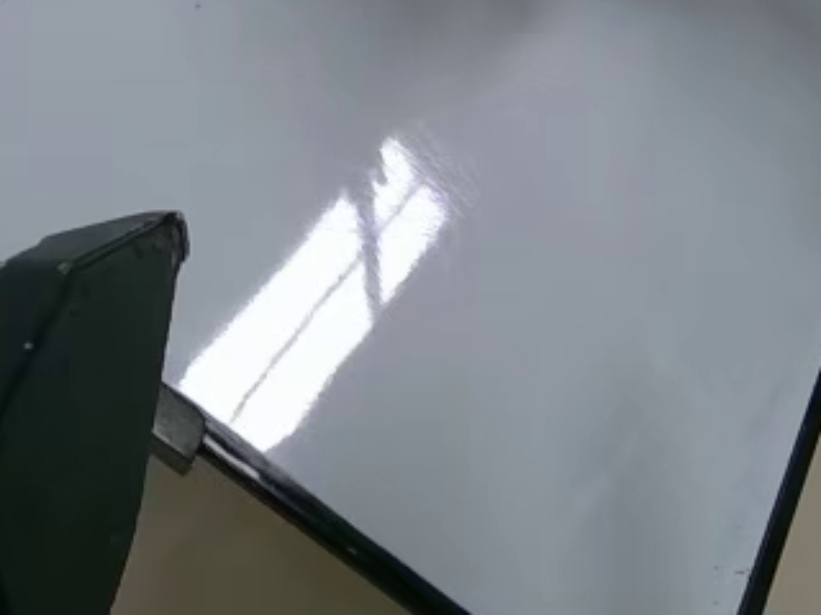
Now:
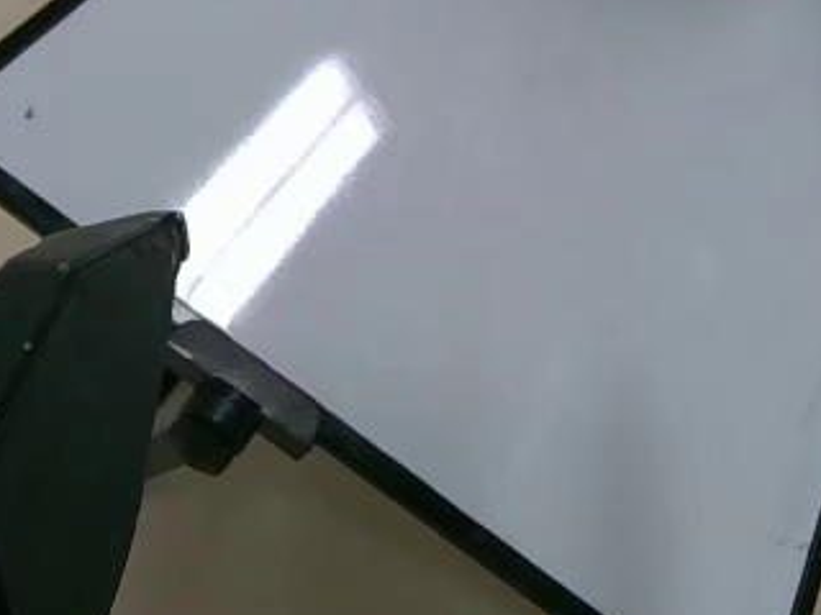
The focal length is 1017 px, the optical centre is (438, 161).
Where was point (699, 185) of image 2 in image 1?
[642, 198]
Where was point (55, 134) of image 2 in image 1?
out of view
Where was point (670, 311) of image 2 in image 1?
[605, 329]
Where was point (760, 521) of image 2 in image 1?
[695, 553]
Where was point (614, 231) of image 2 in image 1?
[547, 245]
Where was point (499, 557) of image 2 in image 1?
[404, 589]
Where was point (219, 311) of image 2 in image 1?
hidden
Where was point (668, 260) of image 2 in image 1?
[605, 275]
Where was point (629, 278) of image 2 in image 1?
[562, 293]
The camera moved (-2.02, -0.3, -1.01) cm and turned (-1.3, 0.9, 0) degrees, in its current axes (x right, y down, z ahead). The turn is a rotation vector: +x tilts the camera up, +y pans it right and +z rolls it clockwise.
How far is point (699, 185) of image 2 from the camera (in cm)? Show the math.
Match in image 1: (642, 198)
Lens distortion: small
With the camera's turn undone = (642, 198) rotated by (1.3, -0.9, 0) degrees = (625, 175)
Disparity in x = 625 - 699 = -74 px
Pixels from centre = 625 - 438 = 187 px
Depth = (focal length * move right - pixels from centre * move ahead) / disparity = (1017 * (-2.02) - 187 * (-1.01)) / (-74) = (-2054.34 - (-188.87)) / (-74) = -1865.47 / (-74) = 25.2 cm
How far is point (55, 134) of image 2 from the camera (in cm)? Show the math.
Match in image 1: out of view, so can't triangulate
Estimated depth ~ 19.4 cm
